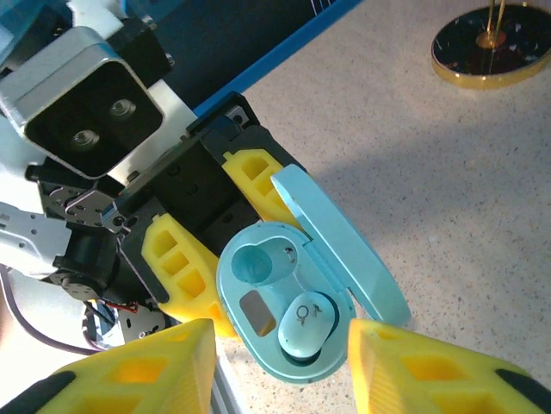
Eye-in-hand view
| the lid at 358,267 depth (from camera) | 11 centimetres |
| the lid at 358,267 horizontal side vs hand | Right |
